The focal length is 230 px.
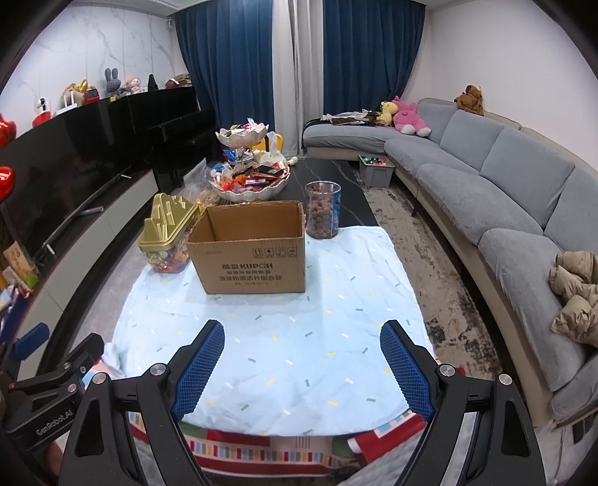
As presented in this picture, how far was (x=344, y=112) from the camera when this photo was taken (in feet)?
7.753

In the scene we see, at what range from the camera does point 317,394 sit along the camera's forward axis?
33.3 centimetres

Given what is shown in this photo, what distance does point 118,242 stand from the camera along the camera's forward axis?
1212mm

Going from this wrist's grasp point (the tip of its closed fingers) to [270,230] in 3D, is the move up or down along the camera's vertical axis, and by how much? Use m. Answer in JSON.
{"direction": "up", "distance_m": 0.102}

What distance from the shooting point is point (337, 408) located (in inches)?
12.30

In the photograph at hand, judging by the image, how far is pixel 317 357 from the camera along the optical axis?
388 millimetres

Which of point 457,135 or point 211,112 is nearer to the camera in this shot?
point 457,135

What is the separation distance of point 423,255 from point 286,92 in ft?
7.469

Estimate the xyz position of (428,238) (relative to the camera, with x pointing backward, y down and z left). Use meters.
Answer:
(-1.298, -0.117, -0.794)

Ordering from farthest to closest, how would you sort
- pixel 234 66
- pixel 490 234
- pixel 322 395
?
pixel 234 66, pixel 490 234, pixel 322 395

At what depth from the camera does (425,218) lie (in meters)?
1.446

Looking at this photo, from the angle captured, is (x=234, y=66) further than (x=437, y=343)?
Yes

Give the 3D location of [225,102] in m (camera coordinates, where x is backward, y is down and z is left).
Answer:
(-2.181, -1.839, 0.916)

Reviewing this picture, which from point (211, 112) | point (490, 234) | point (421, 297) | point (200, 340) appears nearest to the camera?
point (200, 340)

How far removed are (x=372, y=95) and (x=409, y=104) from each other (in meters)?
0.489

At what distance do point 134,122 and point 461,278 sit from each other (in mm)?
2622

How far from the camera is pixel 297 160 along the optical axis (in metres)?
1.141

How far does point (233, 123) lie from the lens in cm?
235.4

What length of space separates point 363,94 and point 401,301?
2747mm

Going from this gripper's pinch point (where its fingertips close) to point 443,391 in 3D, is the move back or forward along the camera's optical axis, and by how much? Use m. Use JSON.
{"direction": "back", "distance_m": 0.065}

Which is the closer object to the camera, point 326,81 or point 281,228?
point 281,228

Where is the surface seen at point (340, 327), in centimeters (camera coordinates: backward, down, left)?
(-43.5, 13.8, -7.5)

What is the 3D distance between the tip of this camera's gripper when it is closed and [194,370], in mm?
68

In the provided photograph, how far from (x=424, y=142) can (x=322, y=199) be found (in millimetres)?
1785

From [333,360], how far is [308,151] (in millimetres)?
1979

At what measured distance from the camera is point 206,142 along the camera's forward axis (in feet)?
6.935

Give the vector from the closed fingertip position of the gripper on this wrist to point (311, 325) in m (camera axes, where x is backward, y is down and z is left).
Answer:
(-0.313, 0.097, -0.017)
